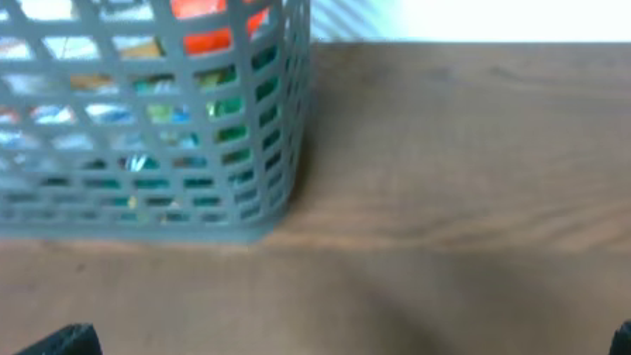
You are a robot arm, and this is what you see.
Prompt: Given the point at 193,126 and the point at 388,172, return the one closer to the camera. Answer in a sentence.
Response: The point at 193,126 is the nearer one.

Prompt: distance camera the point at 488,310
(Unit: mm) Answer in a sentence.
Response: I'd say 348 mm.

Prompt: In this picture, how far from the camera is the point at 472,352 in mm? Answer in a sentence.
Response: It's roughly 326 mm from the lens.

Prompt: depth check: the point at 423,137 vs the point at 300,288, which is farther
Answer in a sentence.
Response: The point at 423,137 sits farther back.

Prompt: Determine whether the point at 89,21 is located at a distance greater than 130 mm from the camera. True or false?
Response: true

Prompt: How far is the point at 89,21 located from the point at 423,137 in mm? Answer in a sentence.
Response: I'd say 340 mm.

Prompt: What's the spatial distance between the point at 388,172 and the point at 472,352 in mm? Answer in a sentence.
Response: I get 197 mm.

